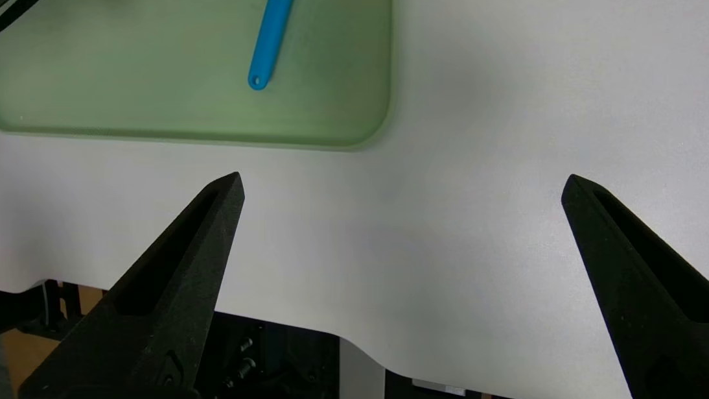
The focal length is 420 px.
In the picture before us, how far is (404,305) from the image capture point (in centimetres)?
29.6

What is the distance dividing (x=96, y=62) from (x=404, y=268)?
0.951 feet

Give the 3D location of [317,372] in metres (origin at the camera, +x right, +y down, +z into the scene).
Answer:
(-0.042, 0.196, 0.476)

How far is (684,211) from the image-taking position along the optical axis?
228mm

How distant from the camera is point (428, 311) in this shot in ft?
0.955

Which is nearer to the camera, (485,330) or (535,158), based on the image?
(535,158)

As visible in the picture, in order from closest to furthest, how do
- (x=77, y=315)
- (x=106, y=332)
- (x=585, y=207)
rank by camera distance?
1. (x=106, y=332)
2. (x=585, y=207)
3. (x=77, y=315)

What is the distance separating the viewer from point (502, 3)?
0.238 m

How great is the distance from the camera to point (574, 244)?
25.1cm

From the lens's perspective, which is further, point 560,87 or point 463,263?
point 463,263

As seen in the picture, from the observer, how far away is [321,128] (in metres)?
0.289

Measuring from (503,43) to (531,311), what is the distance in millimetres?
167

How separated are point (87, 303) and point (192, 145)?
0.404 metres

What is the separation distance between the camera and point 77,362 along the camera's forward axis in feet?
0.210

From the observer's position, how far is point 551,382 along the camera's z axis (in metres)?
0.273

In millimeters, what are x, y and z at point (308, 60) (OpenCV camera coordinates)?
(-30, -92, 282)

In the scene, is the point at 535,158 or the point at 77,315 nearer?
the point at 535,158

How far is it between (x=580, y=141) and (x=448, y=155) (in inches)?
2.97

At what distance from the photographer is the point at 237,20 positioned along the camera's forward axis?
0.958ft

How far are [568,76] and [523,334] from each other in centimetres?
16.3

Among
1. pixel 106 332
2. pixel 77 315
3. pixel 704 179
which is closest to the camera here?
pixel 106 332

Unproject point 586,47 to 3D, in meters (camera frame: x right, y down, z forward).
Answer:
(0.128, -0.084, 0.228)

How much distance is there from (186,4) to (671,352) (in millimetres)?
334
